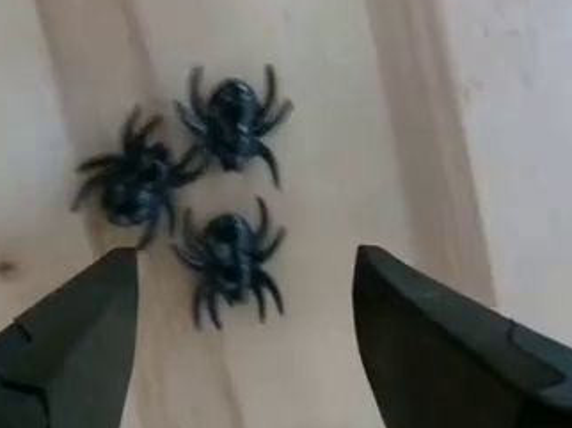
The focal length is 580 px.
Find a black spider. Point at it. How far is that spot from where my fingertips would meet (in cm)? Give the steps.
Where the fingertips would meet: at (258, 285), depth ≈ 10.9 cm
Black spider: at (228, 121), depth ≈ 14.3 cm
Ahead = object depth - fingertip depth = 14.3 - 10.9 = 3.4 cm
Right of the fingertips ≈ -0.4 cm
Down from the fingertips ≈ -3.5 cm
Total distance = sqrt(ahead^2 + right^2 + down^2) = sqrt(3.4^2 + (-0.4)^2 + (-3.5)^2) = 4.9 cm
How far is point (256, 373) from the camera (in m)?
0.15
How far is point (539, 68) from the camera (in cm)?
14.9
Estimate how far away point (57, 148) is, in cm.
14.2
